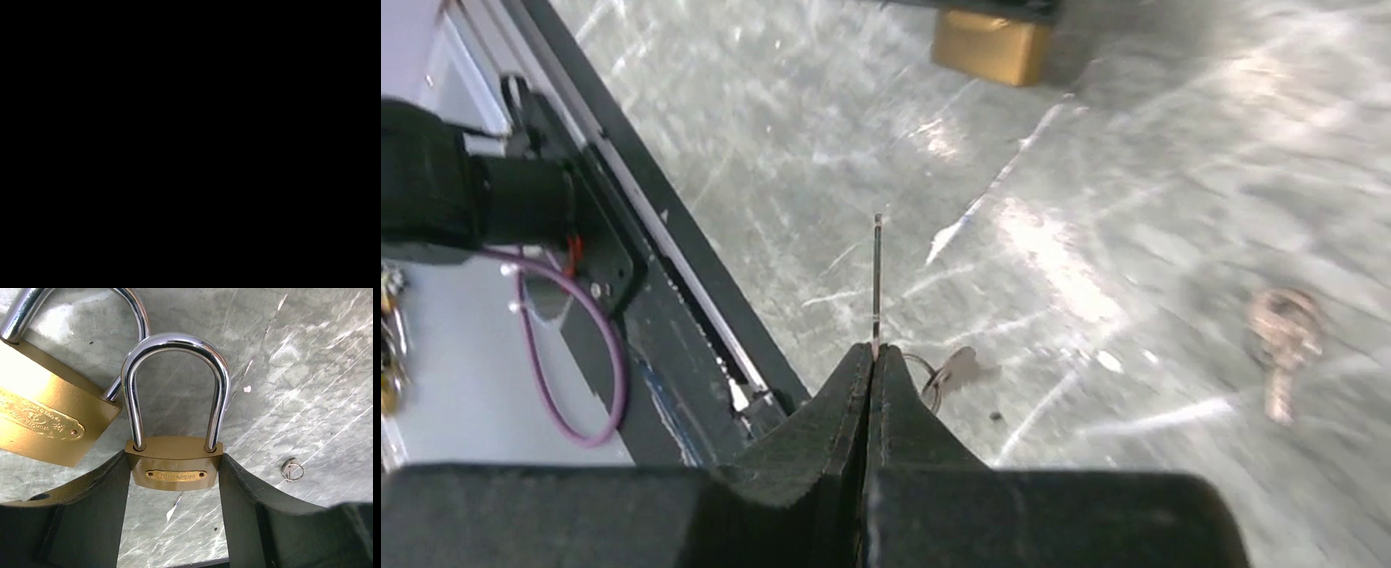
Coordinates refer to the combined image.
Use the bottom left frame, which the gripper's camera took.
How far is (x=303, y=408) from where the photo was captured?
196 millimetres

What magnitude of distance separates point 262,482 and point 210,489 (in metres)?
0.13

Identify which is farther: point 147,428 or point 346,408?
point 346,408

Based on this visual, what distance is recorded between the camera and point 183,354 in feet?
0.44

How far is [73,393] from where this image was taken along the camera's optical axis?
0.358 ft

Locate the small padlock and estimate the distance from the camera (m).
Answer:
[174, 473], 0.135 m

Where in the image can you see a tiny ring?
(291, 469)

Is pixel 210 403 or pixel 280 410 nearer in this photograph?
pixel 210 403

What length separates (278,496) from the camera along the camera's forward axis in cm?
8.0

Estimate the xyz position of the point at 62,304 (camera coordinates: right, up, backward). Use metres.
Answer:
(-0.055, 0.056, -0.101)

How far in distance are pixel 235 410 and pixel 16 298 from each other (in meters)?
0.14

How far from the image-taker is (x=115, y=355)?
121mm

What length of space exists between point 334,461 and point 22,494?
1.029 feet

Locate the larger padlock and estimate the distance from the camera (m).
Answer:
[43,419], 0.111 m

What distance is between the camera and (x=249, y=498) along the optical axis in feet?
0.25

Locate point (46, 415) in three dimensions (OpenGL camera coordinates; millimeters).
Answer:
(-68, 7, -110)

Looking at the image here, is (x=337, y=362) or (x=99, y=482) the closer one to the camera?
(x=99, y=482)

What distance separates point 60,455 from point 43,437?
15mm

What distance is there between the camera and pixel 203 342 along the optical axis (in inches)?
3.61

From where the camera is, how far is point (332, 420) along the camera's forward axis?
0.22 m
